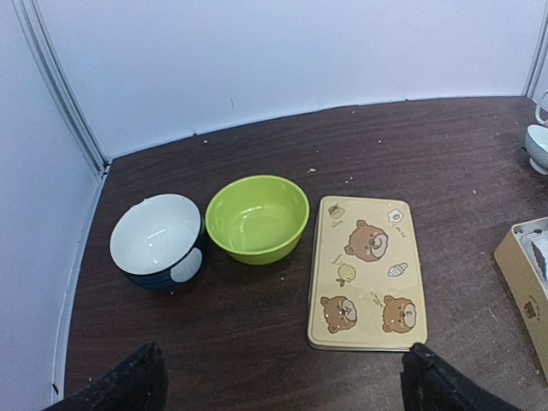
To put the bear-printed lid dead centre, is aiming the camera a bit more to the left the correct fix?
no
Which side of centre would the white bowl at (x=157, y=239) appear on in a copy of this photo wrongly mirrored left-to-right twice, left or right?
left
